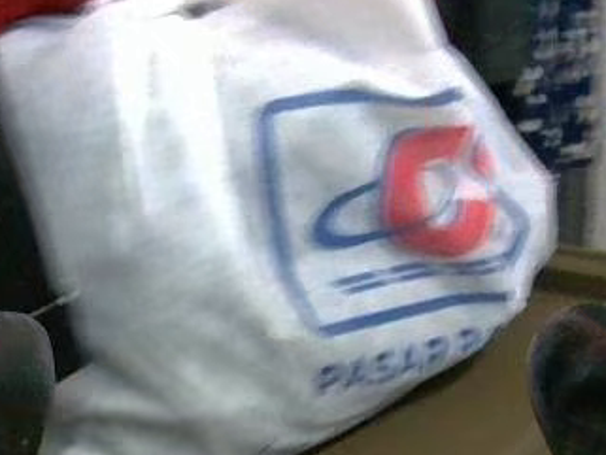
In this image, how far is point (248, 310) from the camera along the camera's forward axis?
0.302m

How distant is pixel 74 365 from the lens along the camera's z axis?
1.009 feet

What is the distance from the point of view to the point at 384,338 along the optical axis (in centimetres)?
32.9

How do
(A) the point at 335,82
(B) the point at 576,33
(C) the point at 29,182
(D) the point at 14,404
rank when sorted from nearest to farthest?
(D) the point at 14,404
(C) the point at 29,182
(A) the point at 335,82
(B) the point at 576,33

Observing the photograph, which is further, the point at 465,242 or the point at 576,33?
the point at 576,33

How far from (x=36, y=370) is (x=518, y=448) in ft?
0.870

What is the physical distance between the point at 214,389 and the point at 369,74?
0.147 meters

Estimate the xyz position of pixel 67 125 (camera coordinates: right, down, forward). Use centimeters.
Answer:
(-9.4, -4.1, 30.7)

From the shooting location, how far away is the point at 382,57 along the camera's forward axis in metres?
0.346

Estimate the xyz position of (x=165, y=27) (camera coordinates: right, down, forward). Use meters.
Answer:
(-0.059, -0.085, 0.334)

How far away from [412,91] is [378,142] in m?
0.026

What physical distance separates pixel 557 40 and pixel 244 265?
89.5 cm

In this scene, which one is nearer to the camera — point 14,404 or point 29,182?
point 14,404

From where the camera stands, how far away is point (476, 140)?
1.138 ft

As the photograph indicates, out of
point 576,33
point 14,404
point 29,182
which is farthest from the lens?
point 576,33

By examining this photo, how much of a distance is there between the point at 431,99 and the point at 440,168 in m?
0.030

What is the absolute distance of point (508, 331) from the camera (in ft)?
1.359

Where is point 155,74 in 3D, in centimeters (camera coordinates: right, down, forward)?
(-6.0, -6.2, 31.7)

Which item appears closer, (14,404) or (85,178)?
(14,404)

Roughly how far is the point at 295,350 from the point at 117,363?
73 mm

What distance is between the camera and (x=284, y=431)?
314 mm

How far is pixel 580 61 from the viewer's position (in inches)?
44.57

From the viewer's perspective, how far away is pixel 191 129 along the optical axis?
0.310 meters
